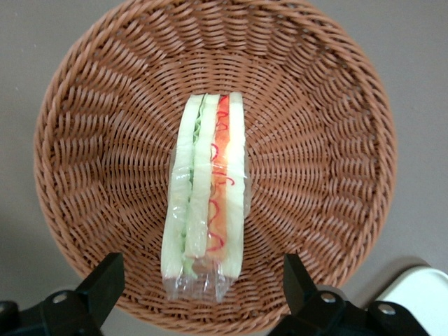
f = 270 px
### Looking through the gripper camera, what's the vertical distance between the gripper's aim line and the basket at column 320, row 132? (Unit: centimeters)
Up: 7.3 cm.

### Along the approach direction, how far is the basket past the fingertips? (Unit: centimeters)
10.9 cm.

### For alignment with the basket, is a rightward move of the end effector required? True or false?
True.

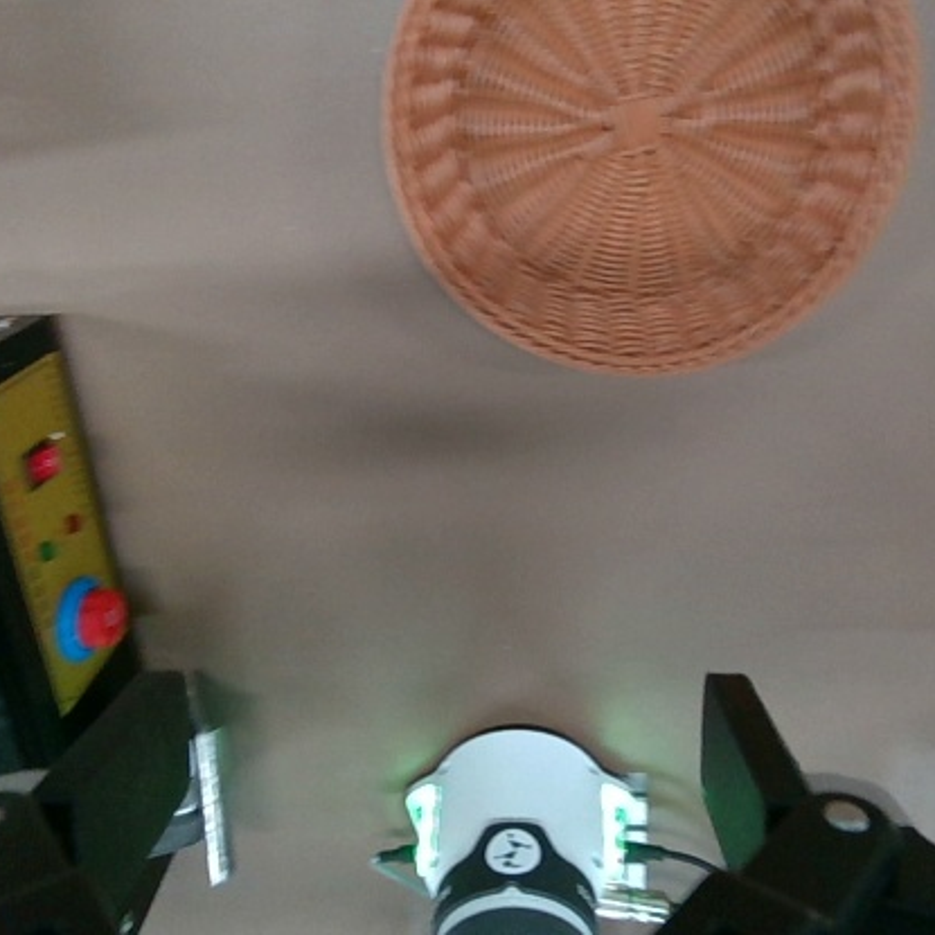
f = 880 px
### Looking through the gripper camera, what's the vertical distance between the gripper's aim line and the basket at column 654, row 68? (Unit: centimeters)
Up: 18.9 cm.

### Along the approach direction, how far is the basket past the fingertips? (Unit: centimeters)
38.2 cm.

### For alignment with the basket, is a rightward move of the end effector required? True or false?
True.

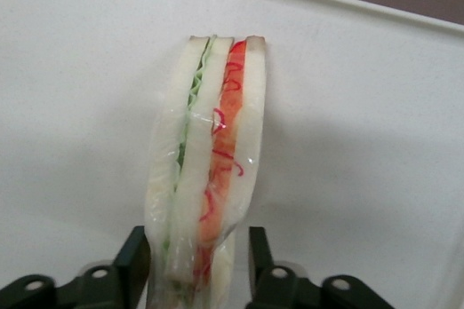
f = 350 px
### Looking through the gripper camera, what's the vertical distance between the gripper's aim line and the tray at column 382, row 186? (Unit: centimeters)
Up: 0.7 cm.

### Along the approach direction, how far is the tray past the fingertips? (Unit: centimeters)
6.3 cm.

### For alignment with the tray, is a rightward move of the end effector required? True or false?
True.

